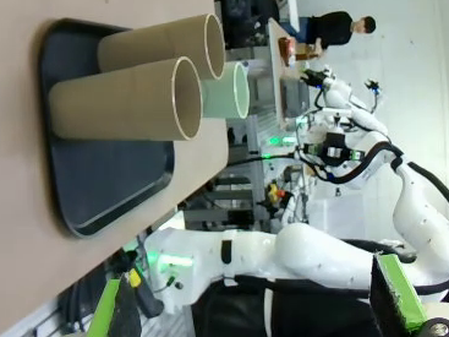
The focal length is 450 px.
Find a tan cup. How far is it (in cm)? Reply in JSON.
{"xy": [146, 102], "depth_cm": 42.6}
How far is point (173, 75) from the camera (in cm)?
42.4
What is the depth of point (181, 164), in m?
0.856
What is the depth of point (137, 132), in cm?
44.7
